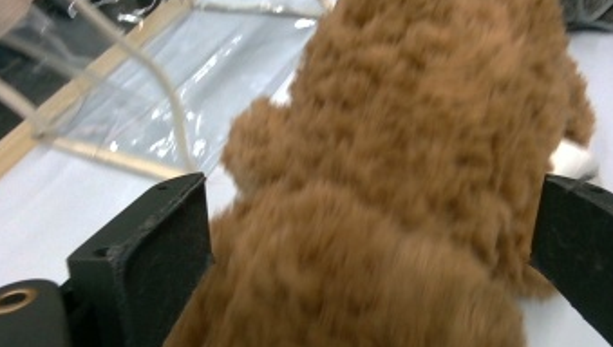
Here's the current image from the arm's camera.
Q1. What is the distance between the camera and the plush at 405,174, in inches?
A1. The plush at 405,174 lies at roughly 5 inches from the camera.

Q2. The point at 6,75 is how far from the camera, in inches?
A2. The camera's distance to the point at 6,75 comes out to 13 inches.

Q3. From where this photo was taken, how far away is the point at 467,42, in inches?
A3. The point at 467,42 sits 5 inches from the camera.

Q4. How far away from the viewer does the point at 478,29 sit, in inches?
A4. The image puts the point at 478,29 at a depth of 5 inches.

